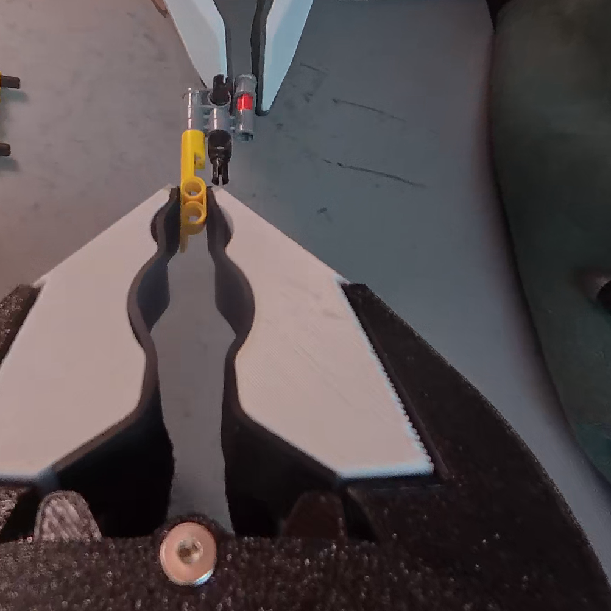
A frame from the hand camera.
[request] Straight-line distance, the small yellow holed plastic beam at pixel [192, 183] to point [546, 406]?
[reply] approximately 16.5 centimetres
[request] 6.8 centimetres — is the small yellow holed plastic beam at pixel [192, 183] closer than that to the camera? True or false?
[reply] false
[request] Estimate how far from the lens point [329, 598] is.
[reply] approximately 5.5 centimetres
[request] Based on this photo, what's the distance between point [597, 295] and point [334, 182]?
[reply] approximately 10.2 centimetres
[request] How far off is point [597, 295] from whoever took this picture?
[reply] approximately 19.9 centimetres
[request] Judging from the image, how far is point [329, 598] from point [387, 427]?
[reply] approximately 2.7 centimetres
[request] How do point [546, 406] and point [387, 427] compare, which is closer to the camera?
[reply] point [387, 427]
